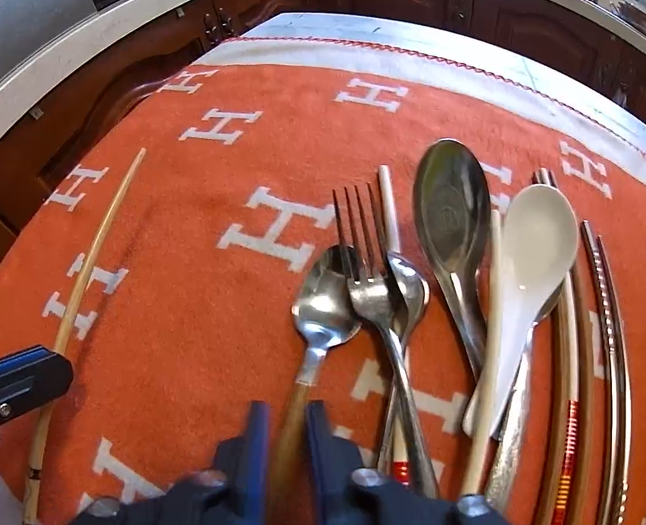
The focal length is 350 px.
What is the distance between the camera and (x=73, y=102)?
0.26m

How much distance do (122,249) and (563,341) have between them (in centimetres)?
23.0

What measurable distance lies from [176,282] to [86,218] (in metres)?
0.10

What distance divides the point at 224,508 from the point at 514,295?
13.5cm

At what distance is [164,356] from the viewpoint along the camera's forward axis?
13.6cm

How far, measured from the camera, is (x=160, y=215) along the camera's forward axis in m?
0.18

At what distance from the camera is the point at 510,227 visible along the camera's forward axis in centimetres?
14.6

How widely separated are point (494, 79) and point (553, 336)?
0.858ft

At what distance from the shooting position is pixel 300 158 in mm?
201

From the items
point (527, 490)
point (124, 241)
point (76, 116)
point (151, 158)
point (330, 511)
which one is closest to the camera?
point (330, 511)

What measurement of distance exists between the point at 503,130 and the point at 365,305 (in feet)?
0.61

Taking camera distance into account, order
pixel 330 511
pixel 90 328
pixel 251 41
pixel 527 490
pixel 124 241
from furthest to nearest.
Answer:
pixel 251 41, pixel 124 241, pixel 90 328, pixel 527 490, pixel 330 511

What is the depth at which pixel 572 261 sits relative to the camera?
134 mm

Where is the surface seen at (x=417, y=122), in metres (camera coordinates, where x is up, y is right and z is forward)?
(0.097, 0.066, 0.221)

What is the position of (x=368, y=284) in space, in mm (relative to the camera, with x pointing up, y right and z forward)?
(-9, 19, 146)

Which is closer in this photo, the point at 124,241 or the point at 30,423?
the point at 30,423

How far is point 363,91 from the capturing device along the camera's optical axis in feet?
0.81

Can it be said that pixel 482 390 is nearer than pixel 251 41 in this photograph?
Yes

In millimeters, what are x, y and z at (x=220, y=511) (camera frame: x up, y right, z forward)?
(-53, -21, 58)

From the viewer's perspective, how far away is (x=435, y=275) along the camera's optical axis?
0.14m

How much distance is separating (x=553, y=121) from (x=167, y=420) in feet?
1.14

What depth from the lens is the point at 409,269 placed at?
0.14 m
